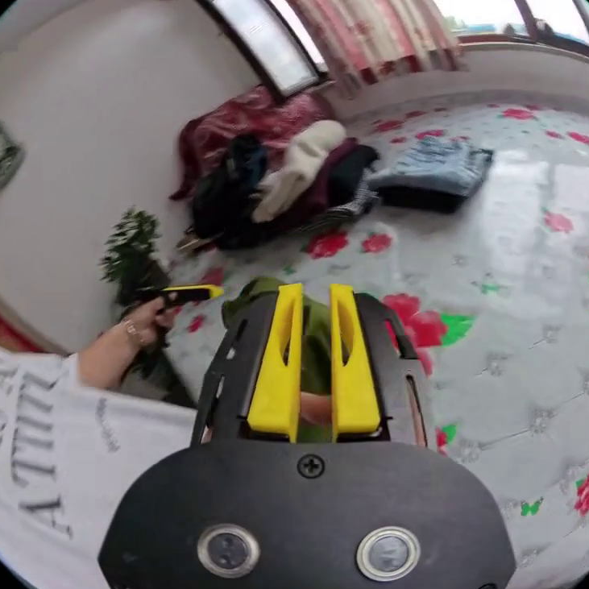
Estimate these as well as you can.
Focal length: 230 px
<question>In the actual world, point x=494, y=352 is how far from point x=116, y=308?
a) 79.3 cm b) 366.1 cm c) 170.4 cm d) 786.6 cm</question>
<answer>c</answer>
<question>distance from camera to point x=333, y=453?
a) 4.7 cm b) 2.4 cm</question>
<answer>a</answer>
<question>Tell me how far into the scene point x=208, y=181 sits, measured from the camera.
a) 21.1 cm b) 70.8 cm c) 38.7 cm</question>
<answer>b</answer>
